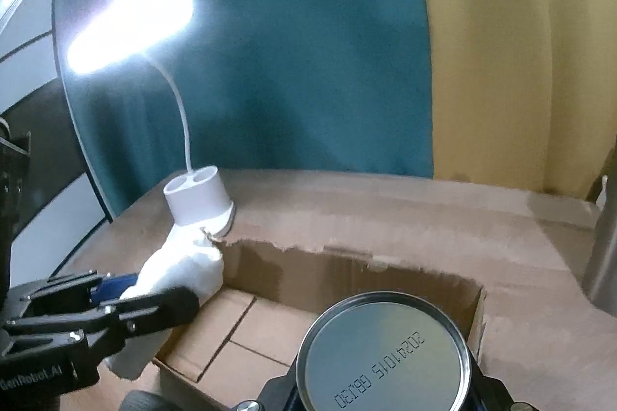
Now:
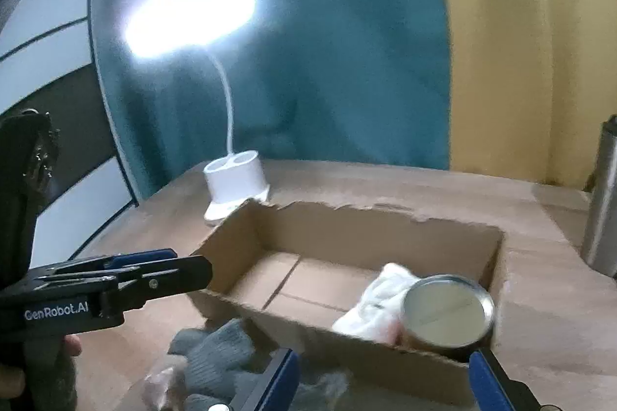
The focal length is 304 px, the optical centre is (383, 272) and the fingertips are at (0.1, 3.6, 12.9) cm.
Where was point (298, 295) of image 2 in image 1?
[247, 345]
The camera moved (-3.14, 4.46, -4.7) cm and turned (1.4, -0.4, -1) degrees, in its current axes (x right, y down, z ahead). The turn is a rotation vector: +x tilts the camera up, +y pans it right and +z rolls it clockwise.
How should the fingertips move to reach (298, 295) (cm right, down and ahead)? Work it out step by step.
In image 1: (247, 345)
Lens distortion: too large to triangulate
Estimated depth ≈ 27.8 cm
Right of the camera ≈ -8.0 cm
Down from the camera ≈ 2.2 cm
Offset = (right, down, depth) - fingertips = (-8.0, 2.2, 27.8) - (0.1, 3.6, 12.9) = (-8.1, -1.4, 14.9) cm
Would closing now pinch that exact spot? no
